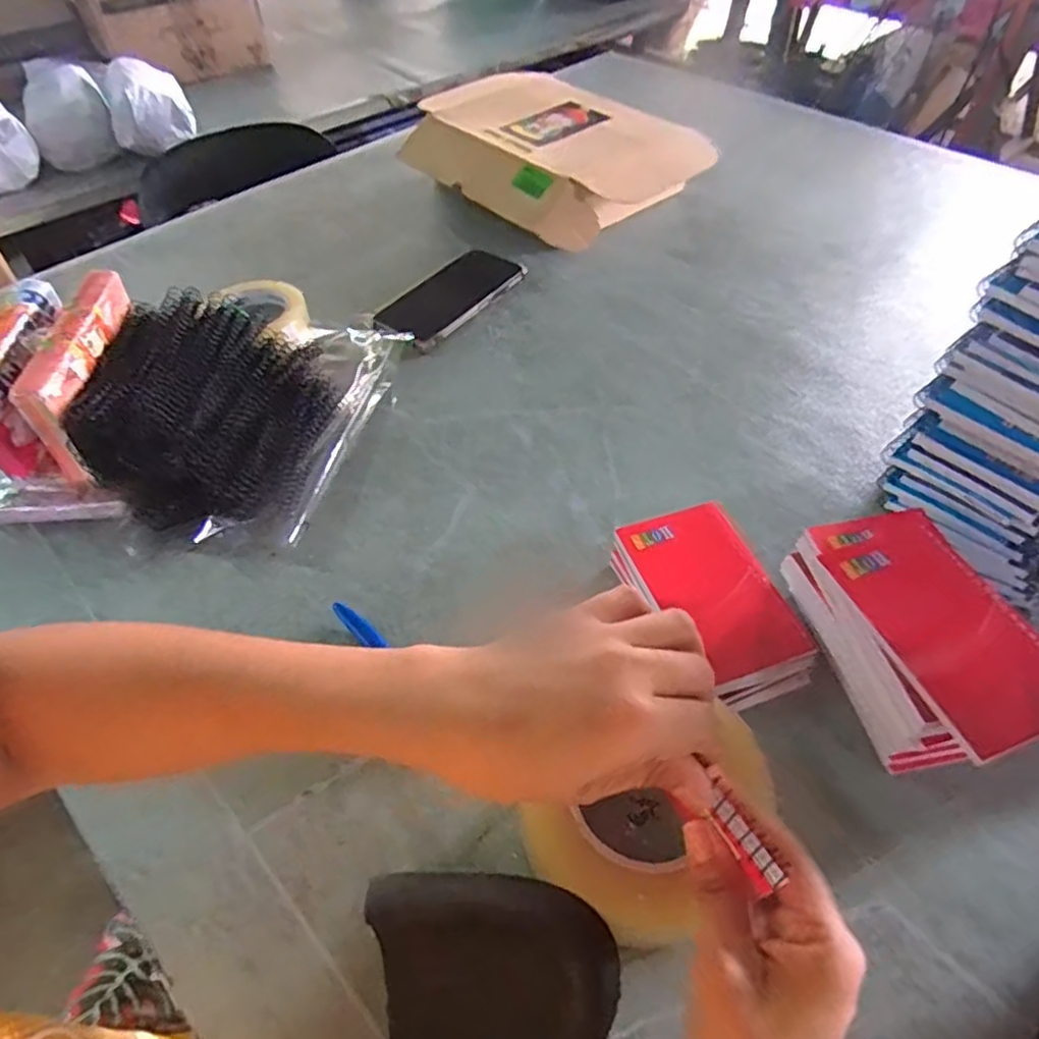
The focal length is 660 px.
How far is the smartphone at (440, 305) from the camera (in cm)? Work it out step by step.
Edge pixels: (373, 322), (525, 269)
Real size parallel to the image plane ~ 16.8 cm
Apparent size = sqrt((525 - 373)**2 + (322 - 269)**2) = 161 px
Depth = focal length * real size / apparent size = 660 * 16.8 / 161 = 68.9 cm
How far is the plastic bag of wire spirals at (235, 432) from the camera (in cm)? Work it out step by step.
Edge pixels: (64, 410), (374, 410)
Real size parallel to the image plane ~ 26.2 cm
Apparent size = 374 - 64 = 310 px
Depth = focal length * real size / apparent size = 660 * 26.2 / 310 = 55.8 cm
